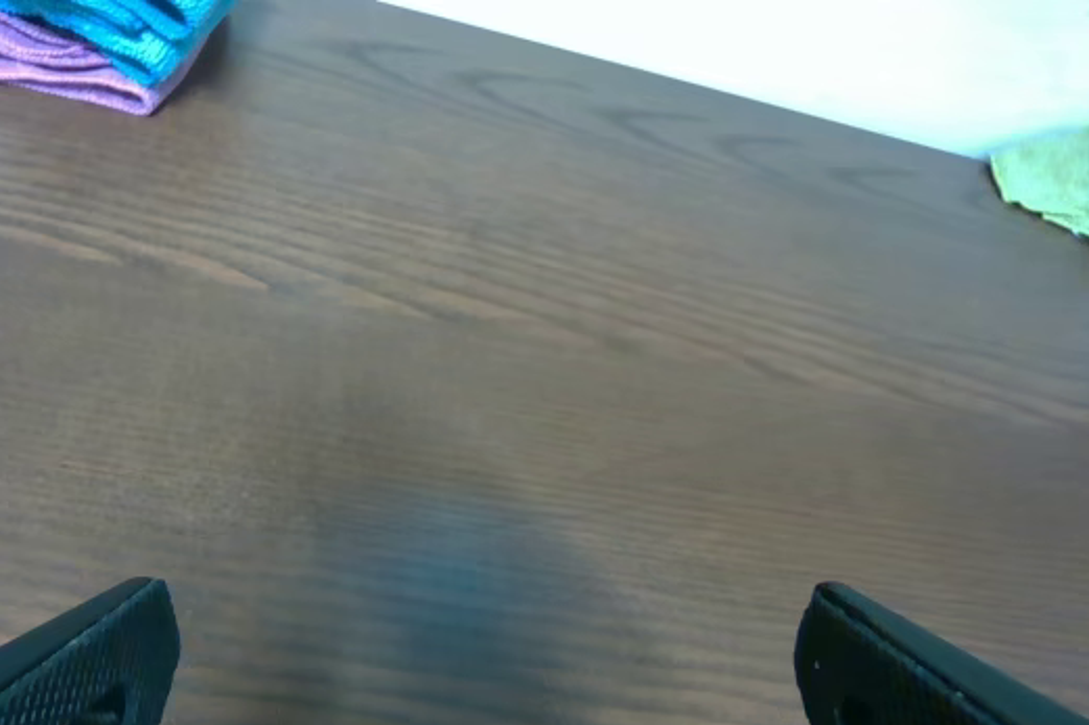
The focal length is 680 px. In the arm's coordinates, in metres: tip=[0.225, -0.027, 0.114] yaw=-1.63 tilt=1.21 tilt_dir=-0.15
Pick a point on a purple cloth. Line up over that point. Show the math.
Purple cloth: pixel (9, 51)
Going straight down, the gripper lands: below the image
Offset right in the image ≈ -0.223 m
Offset up in the image ≈ 0.310 m
Image right, in the arm's axes = (cos(yaw), sin(yaw)) = (cos(-1.63), sin(-1.63)) = (-0.059, -0.998)
Image up, in the arm's axes = (-sin(yaw), cos(yaw)) = (0.998, -0.059)
Move = offset right * image right + offset up * image up = -0.223 * (-0.059, -0.998) + 0.310 * (0.998, -0.059) = (0.323, 0.204) m
Target = tip + move = (0.225, -0.027) + (0.323, 0.204) = (0.548, 0.177) m
Distance to move = sqrt(0.323^2 + 0.204^2) = 0.382 m
Lined up before moving (within 0.02 m)? 0.382 >= 0.02, so no
